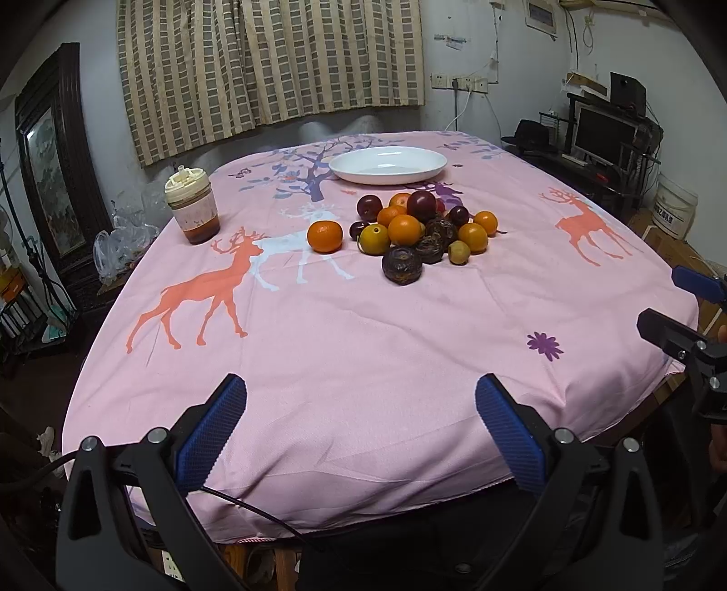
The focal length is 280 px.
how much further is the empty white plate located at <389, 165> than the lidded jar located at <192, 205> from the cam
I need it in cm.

23.0 centimeters.

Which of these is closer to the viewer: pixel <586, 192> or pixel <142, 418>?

Pixel <142, 418>.

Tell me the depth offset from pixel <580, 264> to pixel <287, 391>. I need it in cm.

-8.3 centimeters.

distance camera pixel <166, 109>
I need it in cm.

81.4 centimeters.

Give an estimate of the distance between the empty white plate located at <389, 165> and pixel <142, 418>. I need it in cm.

65.8 centimeters.

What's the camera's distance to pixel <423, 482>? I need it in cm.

15.5 centimeters.

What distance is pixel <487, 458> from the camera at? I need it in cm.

15.7 centimeters.

